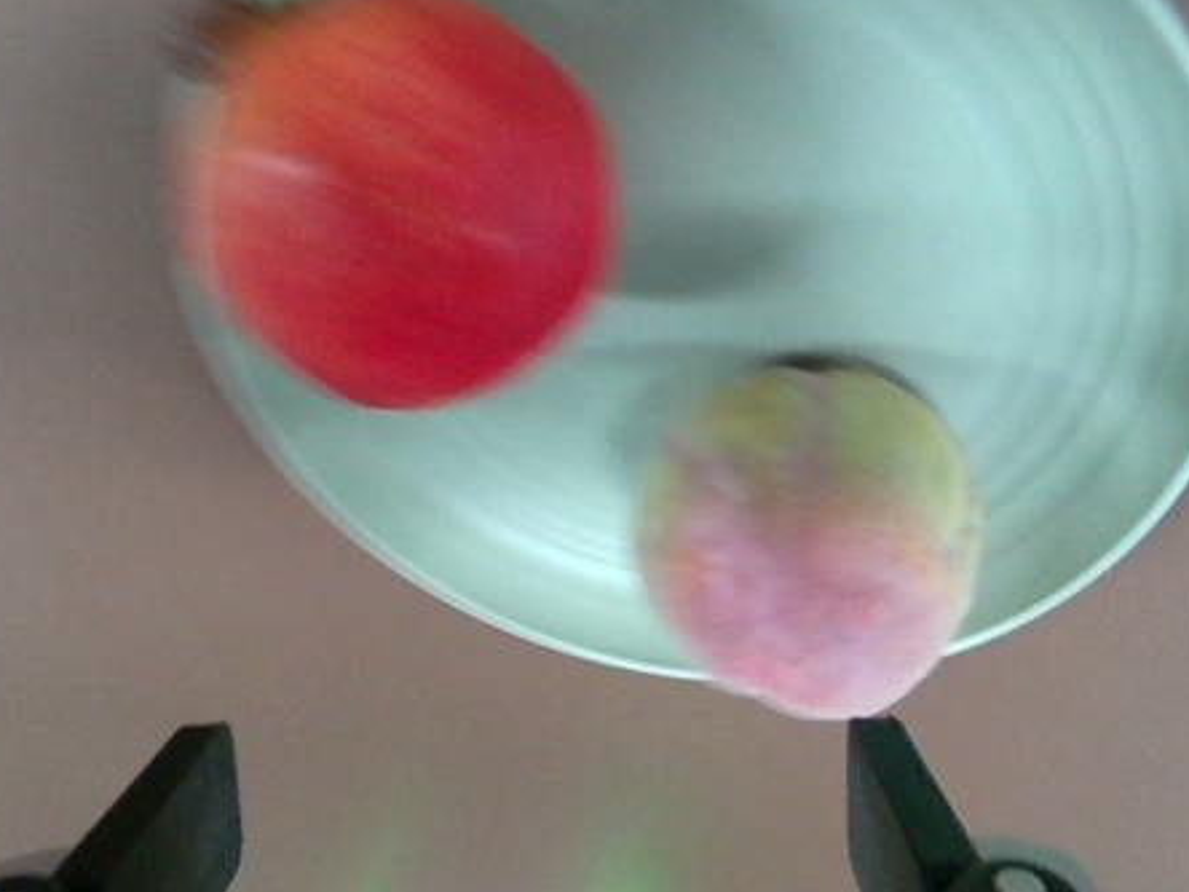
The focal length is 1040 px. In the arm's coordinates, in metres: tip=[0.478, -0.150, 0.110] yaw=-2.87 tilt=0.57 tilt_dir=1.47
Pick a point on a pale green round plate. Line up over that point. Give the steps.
Pale green round plate: pixel (922, 127)
Spot straight below the gripper: (660, 347)
Offset right in the picture ≈ 0.051 m
Offset up in the picture ≈ 0.061 m
Picture right, in the arm's axes = (cos(yaw), sin(yaw)) = (cos(-2.87), sin(-2.87)) = (-0.963, -0.268)
Picture up, in the arm's axes = (-sin(yaw), cos(yaw)) = (0.268, -0.963)
Move = offset right * picture right + offset up * picture up = 0.051 * (-0.963, -0.268) + 0.061 * (0.268, -0.963) = (-0.033, -0.072) m
Target = tip + move = (0.478, -0.150) + (-0.033, -0.072) = (0.445, -0.222) m
Length of the move = sqrt((-0.033)^2 + (-0.072)^2) = 0.079 m
Lined up already (within 0.02 m)? 0.079 >= 0.02, so no
